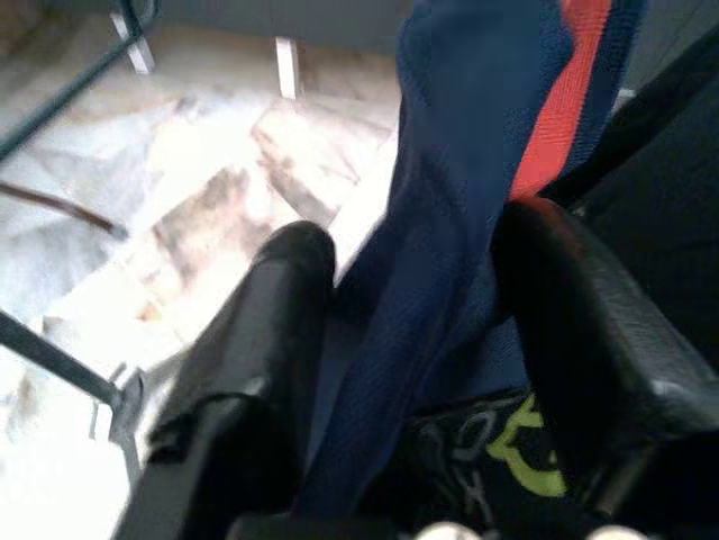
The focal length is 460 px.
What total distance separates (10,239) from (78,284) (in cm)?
18.6

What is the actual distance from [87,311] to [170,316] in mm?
156

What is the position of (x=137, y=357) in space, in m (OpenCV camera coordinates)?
(-0.392, 0.163, 0.804)

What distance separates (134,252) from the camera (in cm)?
90.7

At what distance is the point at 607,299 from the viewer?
62mm

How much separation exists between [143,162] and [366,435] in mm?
1095

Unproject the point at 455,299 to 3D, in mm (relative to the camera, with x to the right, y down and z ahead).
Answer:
(16, 5, 72)

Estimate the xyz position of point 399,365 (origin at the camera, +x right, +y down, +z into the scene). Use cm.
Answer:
(0.6, 1.5, 6.9)

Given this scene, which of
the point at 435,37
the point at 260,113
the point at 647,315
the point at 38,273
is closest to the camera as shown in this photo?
the point at 647,315

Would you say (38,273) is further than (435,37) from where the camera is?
Yes

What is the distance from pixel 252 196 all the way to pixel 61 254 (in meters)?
0.392

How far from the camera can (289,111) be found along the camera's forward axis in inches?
43.86

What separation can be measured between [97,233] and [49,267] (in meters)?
0.106

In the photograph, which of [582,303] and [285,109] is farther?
[285,109]

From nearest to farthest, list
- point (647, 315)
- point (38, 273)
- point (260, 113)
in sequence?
1. point (647, 315)
2. point (38, 273)
3. point (260, 113)

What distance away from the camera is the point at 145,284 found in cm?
87.4

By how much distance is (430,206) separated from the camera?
0.250ft

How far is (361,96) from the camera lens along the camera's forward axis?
1.153 m

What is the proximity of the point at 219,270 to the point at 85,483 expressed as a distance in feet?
1.343

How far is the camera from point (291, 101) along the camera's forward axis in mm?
1132

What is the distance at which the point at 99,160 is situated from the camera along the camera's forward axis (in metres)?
1.014

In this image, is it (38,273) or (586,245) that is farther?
(38,273)

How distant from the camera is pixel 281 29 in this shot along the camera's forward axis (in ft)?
2.910
